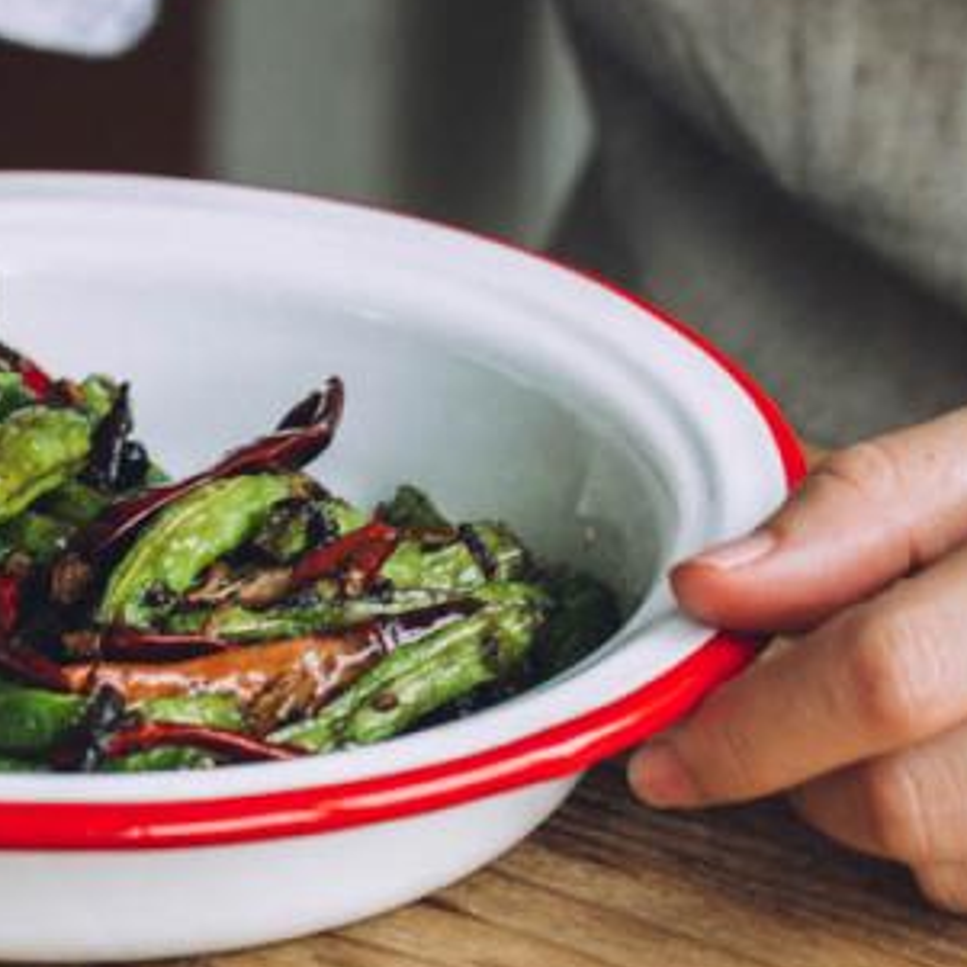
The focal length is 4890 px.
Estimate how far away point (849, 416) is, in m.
0.987
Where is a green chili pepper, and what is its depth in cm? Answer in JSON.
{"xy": [428, 673], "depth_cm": 69.9}
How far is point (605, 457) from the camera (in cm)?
74.3
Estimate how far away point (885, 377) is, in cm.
98.7
